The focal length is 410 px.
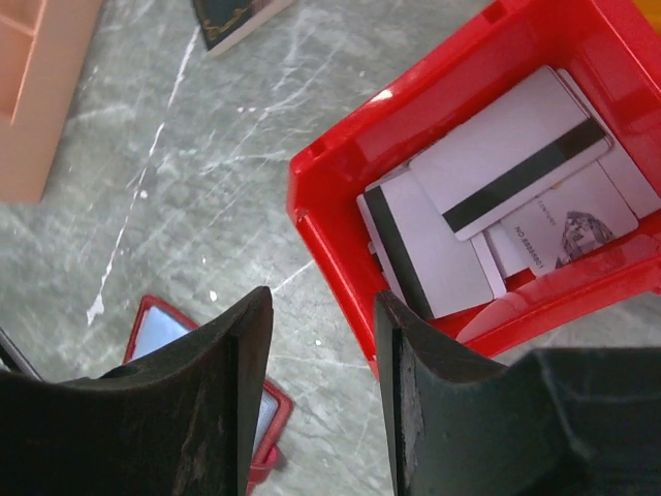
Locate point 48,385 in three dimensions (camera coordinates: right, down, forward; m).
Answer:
(-0.029, 0.014, 0.041)

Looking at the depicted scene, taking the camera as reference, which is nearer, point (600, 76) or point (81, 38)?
point (600, 76)

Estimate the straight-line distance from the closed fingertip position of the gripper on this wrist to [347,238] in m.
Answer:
0.095

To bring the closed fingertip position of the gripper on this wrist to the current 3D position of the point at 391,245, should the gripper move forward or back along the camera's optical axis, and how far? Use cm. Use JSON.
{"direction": "forward", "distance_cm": 9.5}

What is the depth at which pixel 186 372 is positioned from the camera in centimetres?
7.6

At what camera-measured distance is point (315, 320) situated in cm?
28.5

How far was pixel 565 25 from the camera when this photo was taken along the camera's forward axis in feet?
0.550

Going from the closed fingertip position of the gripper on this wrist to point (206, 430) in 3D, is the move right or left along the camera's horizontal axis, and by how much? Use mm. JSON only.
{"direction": "left", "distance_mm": 23}

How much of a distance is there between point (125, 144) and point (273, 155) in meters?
0.158

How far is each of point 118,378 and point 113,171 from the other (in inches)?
13.71

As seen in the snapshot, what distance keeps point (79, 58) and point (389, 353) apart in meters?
0.411

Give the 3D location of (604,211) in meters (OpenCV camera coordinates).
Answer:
(0.133, -0.017, 0.201)

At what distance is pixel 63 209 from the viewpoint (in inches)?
15.79

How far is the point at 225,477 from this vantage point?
0.093 m

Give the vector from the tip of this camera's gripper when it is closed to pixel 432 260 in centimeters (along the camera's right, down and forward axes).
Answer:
(5.7, -0.8, 8.4)

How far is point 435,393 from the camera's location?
0.066 m

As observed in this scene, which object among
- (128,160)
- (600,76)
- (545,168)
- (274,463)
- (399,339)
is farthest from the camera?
(128,160)

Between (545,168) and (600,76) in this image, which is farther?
(545,168)

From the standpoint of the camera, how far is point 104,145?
0.368 meters

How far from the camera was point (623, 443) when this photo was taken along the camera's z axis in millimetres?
30

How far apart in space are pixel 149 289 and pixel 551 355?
0.369 m

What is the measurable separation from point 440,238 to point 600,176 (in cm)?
8.5

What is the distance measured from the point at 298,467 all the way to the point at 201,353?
0.255 metres

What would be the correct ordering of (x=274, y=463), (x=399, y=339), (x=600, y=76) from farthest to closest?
(x=274, y=463) → (x=600, y=76) → (x=399, y=339)

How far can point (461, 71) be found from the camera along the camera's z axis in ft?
0.567

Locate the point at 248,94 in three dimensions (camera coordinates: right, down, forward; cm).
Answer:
(-6.6, -11.0, 29.7)

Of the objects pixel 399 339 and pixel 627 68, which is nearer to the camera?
pixel 399 339
